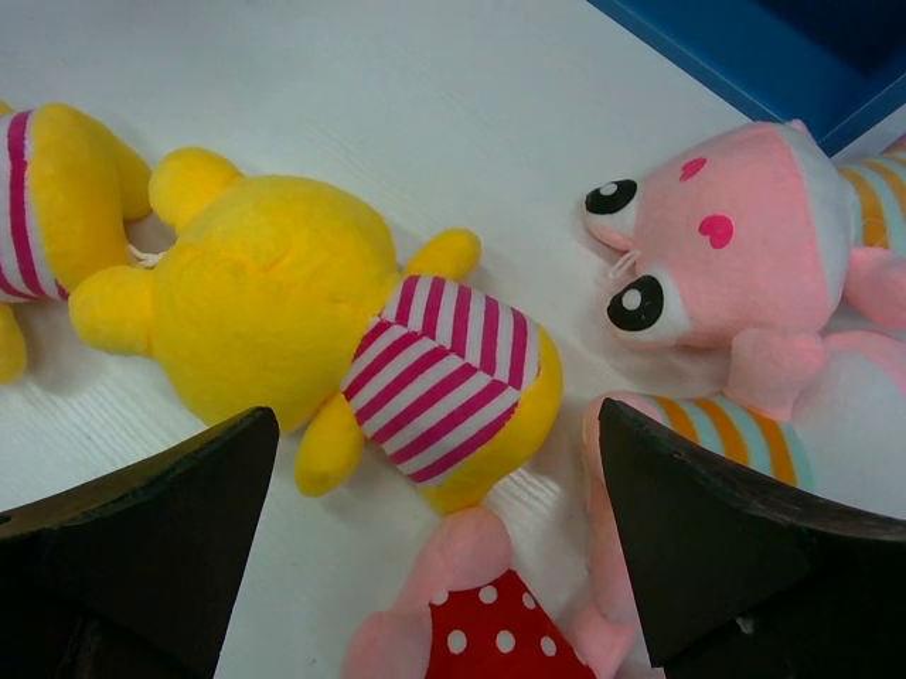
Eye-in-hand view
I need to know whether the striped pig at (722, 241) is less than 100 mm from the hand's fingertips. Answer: no
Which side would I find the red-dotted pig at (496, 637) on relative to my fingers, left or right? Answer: right
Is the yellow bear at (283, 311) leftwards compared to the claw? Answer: yes
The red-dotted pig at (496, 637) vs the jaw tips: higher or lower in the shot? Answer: lower
